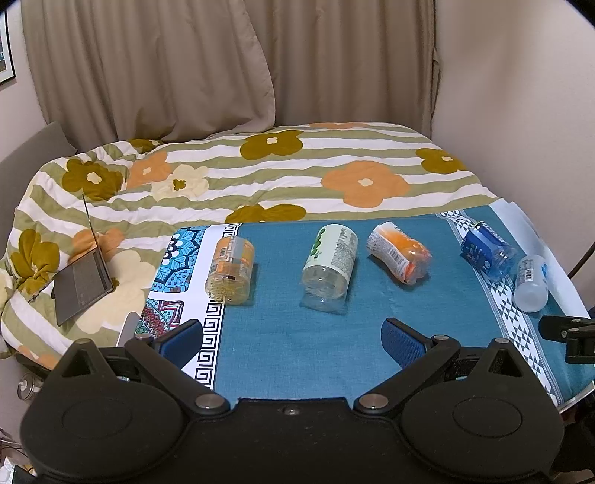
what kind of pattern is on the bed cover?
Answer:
it has big flowers over wavy stripes.
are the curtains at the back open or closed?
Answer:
drawn closed
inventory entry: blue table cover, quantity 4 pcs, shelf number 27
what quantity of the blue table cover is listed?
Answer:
the listed quantity is 4 pcs.
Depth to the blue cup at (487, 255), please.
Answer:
About 338 millimeters.
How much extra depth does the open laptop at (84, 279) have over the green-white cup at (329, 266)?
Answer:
About 340 millimeters.
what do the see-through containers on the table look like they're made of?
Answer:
they look like they're made of clear plastic.
